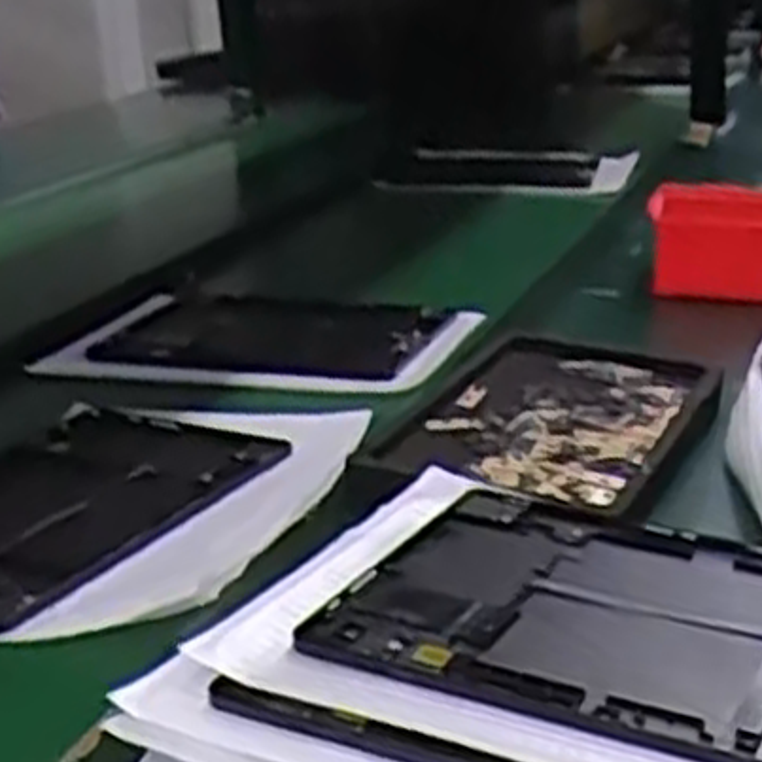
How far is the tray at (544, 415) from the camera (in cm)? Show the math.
Opposite edges: (373, 459), (719, 373)
Physical size: about 21.4 cm
Size in pixels = sqrt((719 - 373)^2 + (459 - 373)^2) = 357 px
Focal length: about 1350 px
Distance from the camera = focal length * physical size / size in pixels = 1350 * 21.4 / 357 = 80.9 cm
